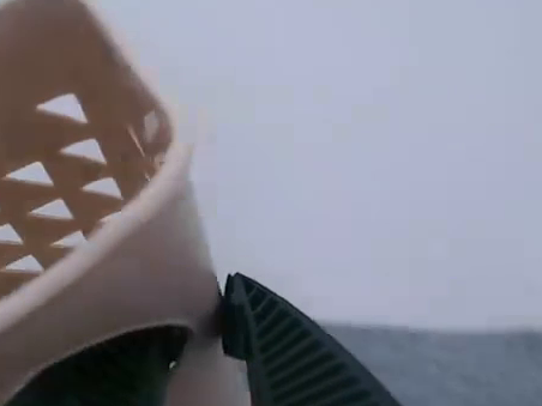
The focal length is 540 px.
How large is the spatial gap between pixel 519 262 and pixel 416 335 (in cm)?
12.8

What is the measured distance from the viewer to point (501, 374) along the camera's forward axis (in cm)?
52.3

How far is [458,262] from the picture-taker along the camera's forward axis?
1.796 ft

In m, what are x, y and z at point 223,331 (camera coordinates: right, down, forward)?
(-0.011, 0.031, 0.131)

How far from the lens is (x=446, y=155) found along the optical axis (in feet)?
1.630

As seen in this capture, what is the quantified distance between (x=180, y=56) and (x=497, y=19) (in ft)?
0.872

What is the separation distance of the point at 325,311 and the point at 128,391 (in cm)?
46.4

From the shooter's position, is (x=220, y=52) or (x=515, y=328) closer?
(x=220, y=52)

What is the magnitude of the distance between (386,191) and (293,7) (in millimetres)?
185

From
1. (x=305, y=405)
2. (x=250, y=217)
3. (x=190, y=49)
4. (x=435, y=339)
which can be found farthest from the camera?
(x=435, y=339)

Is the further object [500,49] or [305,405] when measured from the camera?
[500,49]

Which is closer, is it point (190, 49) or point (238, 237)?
point (190, 49)

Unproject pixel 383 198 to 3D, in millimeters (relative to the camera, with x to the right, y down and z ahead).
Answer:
(103, -5, 502)

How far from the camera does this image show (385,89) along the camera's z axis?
461mm

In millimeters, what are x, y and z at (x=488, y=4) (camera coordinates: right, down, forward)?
(180, -165, 451)

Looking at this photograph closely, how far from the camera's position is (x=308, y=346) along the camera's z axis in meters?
0.103

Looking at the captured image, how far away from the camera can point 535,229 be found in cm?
54.7

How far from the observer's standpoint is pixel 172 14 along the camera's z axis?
1.327ft

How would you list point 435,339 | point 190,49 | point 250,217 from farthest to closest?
point 435,339 > point 250,217 > point 190,49

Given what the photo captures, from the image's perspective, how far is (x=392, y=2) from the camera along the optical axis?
43.4 cm

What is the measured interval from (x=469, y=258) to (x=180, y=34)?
35.1cm

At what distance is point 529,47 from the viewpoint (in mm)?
472
